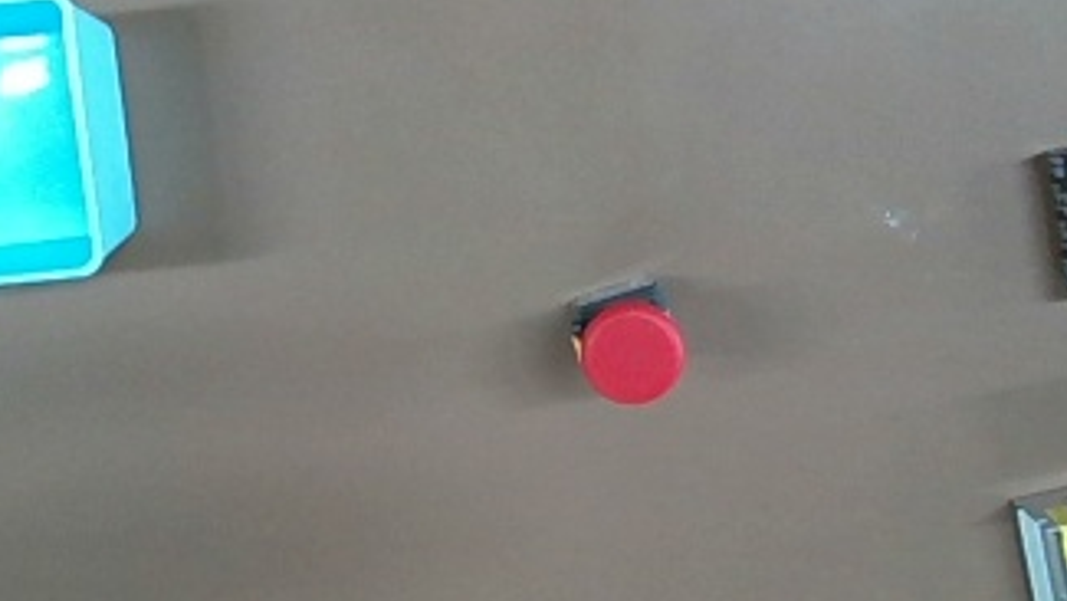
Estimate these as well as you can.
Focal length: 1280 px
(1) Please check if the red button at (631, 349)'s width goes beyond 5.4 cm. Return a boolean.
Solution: False
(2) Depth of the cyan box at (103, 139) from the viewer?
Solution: It's 50.8 cm away.
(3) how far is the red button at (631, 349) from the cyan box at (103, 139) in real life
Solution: Just about 22.4 cm.
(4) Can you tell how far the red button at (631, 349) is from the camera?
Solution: 47.7 cm or so.
